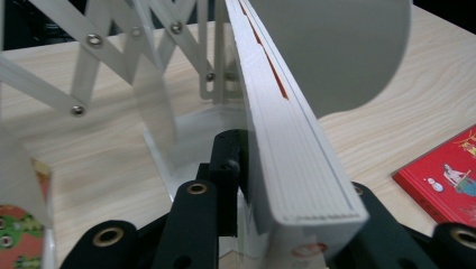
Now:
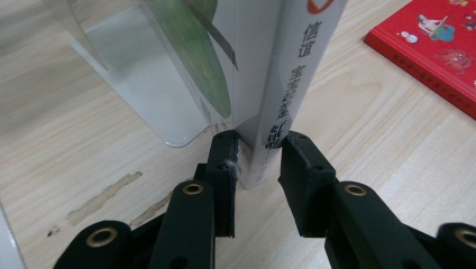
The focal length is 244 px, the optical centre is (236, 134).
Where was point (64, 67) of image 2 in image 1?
[134, 153]
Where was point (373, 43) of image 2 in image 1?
[401, 182]
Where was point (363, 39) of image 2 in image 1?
[392, 176]
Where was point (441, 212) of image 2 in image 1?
out of view
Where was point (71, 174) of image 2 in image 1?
hidden
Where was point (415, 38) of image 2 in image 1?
[441, 187]
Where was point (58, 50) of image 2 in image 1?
[133, 137]
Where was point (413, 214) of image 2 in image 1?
out of view
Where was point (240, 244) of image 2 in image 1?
out of view
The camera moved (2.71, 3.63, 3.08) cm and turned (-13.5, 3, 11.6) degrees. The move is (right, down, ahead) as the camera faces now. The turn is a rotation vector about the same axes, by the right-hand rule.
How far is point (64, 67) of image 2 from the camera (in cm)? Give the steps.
Same point in image 1: (134, 153)
Lens distortion: small
With the camera's turn undone = (134, 153) rotated by (13.5, -3, -11.6) degrees = (119, 117)
Shift in x = 119 - 64 = 55 px
Pixels from centre = 119 - 236 = -117 px
Depth = (focal length * move right - pixels from centre * move ahead) / shift = (244 * 2.71 - (-117) * 3.08) / 55 = (661.24 - (-360.36)) / 55 = 1021.6 / 55 = 18.6 cm
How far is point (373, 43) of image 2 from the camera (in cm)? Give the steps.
Same point in image 1: (401, 182)
Lens distortion: small
With the camera's turn undone = (401, 182) rotated by (13.5, -3, -11.6) degrees = (383, 92)
Shift in y = 92 - 43 = 49 px
Pixels from centre = 92 - 134 = -42 px
Depth = (focal length * move down - pixels from centre * move ahead) / shift = (244 * 3.63 - (-42) * 3.08) / 49 = (885.72 - (-129.36)) / 49 = 1015.08 / 49 = 20.7 cm
